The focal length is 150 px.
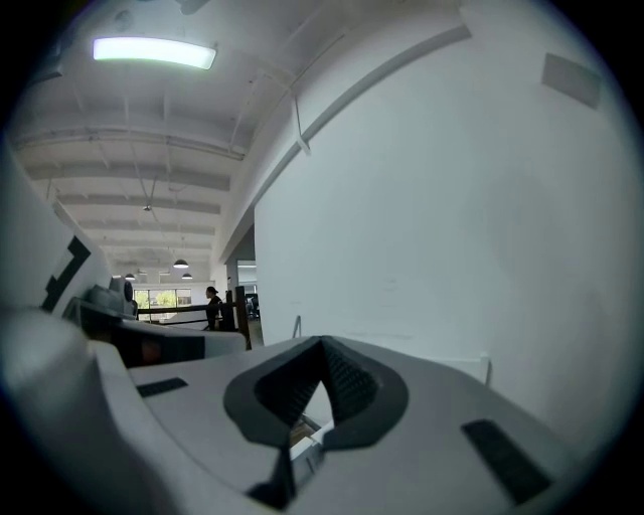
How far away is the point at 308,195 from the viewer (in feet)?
2.871

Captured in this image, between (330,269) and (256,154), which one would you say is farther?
(256,154)

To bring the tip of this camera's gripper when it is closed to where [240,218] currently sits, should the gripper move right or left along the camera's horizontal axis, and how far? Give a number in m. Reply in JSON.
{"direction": "left", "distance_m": 1.107}

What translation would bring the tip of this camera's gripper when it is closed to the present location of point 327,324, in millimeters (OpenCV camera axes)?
(27, 276, 628)

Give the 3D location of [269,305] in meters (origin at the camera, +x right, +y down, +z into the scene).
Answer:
(-0.478, 0.404, 1.265)

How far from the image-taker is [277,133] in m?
1.226

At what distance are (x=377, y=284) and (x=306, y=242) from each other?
0.485 meters

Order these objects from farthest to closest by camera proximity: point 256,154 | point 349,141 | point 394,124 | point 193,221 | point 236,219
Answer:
1. point 193,221
2. point 236,219
3. point 256,154
4. point 349,141
5. point 394,124

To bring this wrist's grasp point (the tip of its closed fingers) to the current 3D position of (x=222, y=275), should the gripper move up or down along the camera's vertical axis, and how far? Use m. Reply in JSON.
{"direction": "down", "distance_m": 0.457}

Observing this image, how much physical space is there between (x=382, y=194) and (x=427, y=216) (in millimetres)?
189

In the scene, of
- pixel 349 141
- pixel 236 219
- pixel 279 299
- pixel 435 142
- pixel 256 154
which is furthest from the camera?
pixel 236 219

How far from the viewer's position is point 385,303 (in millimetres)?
519

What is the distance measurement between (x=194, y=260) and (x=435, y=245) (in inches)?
275.82

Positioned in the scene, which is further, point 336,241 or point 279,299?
point 279,299

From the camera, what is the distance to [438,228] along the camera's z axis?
0.395 meters

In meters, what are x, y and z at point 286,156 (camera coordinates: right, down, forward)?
(-0.287, -0.795, 1.023)

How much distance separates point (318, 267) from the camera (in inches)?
31.20

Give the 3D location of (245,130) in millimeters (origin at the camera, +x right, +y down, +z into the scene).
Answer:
(-1170, -1929, 1710)

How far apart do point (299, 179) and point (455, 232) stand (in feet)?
3.076

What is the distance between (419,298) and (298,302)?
2.283ft

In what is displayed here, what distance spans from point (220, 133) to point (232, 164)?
917 mm

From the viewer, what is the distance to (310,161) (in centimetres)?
87.3

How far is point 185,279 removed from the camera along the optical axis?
4.681 metres

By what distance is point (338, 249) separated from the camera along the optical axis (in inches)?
27.30

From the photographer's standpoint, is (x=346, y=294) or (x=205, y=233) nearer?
(x=346, y=294)

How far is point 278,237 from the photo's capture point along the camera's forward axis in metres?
1.153

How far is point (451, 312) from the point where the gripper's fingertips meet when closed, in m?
0.467
